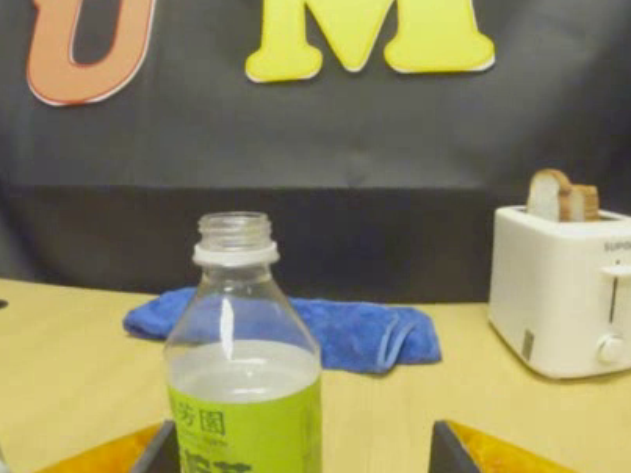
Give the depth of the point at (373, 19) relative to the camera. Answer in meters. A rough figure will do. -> approximately 0.63 m
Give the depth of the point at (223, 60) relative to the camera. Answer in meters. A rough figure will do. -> approximately 0.71 m
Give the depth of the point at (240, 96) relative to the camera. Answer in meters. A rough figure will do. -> approximately 0.70 m
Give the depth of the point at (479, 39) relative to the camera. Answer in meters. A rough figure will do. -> approximately 0.59 m
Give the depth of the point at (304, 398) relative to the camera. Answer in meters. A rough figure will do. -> approximately 0.18 m
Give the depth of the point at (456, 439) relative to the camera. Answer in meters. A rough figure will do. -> approximately 0.13 m
